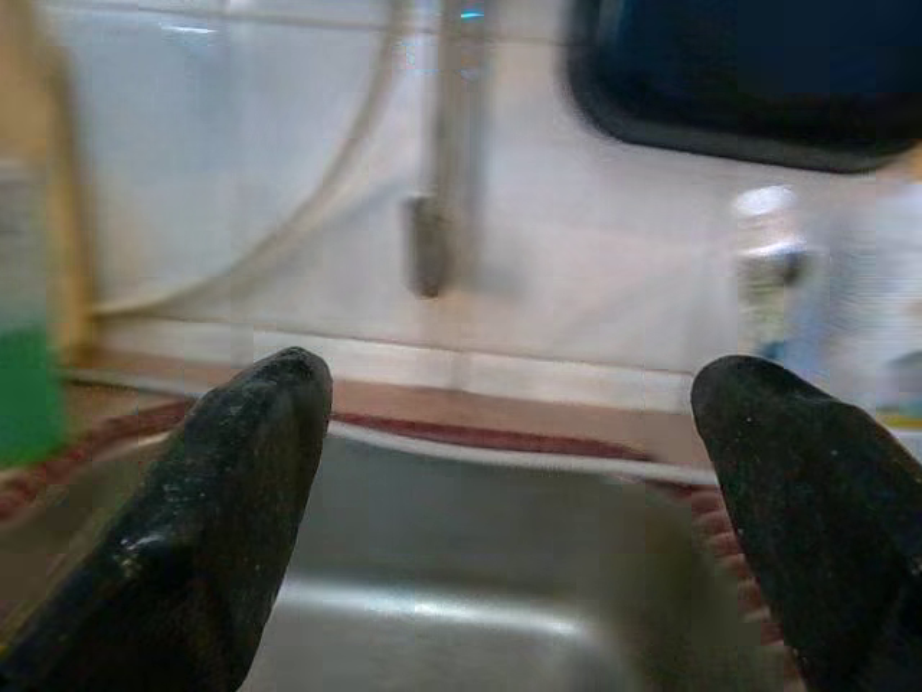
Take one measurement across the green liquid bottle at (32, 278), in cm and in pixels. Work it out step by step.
Physical size ≈ 16.5 cm
Edges: (32, 175), (32, 462)
Apparent size = 462 − 175 = 287 px
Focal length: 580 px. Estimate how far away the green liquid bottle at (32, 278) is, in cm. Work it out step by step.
Depth = focal length × physical size ÷ apparent size = 580 × 16.5 ÷ 287 = 33.3 cm
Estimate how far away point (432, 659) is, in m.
0.419
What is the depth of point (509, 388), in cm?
49.2
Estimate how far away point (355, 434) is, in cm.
41.7
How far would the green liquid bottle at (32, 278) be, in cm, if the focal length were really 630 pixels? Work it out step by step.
Depth = focal length × physical size ÷ apparent size = 630 × 16.5 ÷ 287 = 36.2 cm
